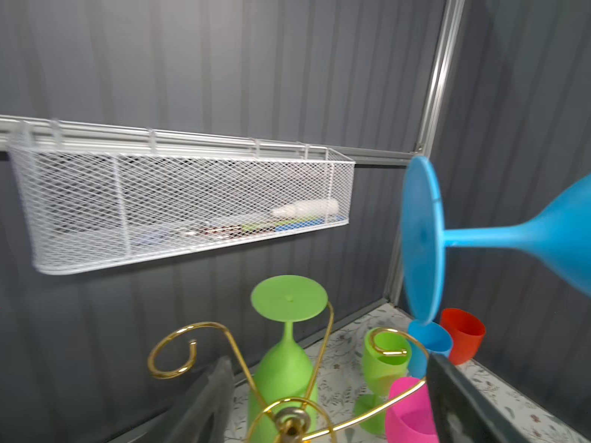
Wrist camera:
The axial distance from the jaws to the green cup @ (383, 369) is 21.4 centimetres.
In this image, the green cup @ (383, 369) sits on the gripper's right.
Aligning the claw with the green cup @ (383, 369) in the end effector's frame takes 9.3 centimetres right and 30.2 centimetres down.
